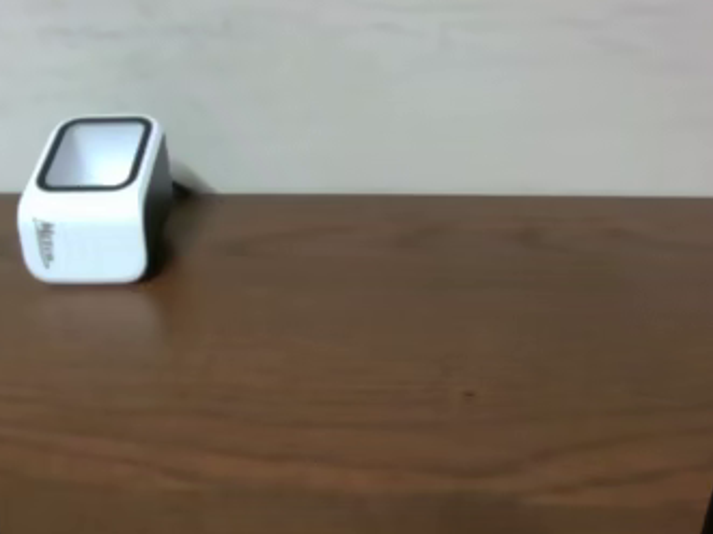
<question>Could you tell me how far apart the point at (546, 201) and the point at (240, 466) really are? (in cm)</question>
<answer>roughly 37.1 cm</answer>
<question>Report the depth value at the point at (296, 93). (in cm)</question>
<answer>roughly 57.6 cm</answer>
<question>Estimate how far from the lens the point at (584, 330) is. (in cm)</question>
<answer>roughly 42.6 cm</answer>
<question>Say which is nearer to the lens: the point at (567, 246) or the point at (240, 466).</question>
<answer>the point at (240, 466)</answer>
